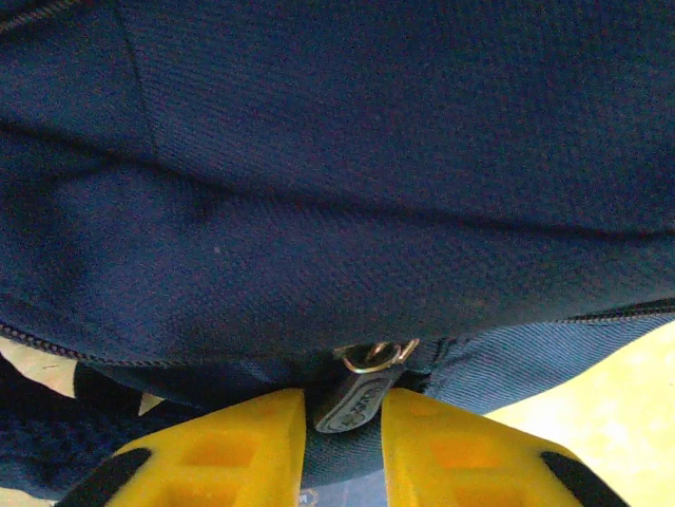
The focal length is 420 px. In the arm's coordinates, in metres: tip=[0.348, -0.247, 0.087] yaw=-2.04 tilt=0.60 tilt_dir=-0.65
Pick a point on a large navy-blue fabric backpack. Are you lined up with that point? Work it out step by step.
Large navy-blue fabric backpack: at (348, 190)
Where the gripper would land if it went straight down: (342, 382)
Gap right in the picture: about -0.003 m
Gap up in the picture: about 0.038 m
Picture right, in the arm's axes = (cos(yaw), sin(yaw)) = (cos(-2.04), sin(-2.04)) = (-0.452, -0.892)
Picture up, in the arm's axes = (-sin(yaw), cos(yaw)) = (0.892, -0.452)
Move = gap right * picture right + gap up * picture up = -0.003 * (-0.452, -0.892) + 0.038 * (0.892, -0.452) = (0.035, -0.015) m
Goal = tip + move = (0.348, -0.247) + (0.035, -0.015) = (0.383, -0.262) m
Length of the move = sqrt(0.035^2 + (-0.015)^2) = 0.038 m
Lined up (within 0.02 m)? 0.038 >= 0.02, so no
